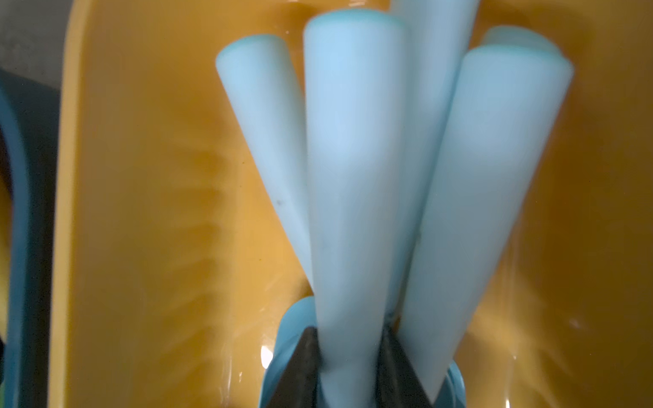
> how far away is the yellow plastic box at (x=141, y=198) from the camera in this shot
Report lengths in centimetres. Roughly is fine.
The depth is 10 centimetres.
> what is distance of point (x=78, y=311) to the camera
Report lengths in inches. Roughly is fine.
4 inches from the camera.
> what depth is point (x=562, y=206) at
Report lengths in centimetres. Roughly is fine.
Estimated at 10 centimetres.
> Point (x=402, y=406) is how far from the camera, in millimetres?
That's 66 millimetres.
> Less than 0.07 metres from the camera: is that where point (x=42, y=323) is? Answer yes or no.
no
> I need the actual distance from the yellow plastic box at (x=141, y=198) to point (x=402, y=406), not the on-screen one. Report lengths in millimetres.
It comes to 98 millimetres.
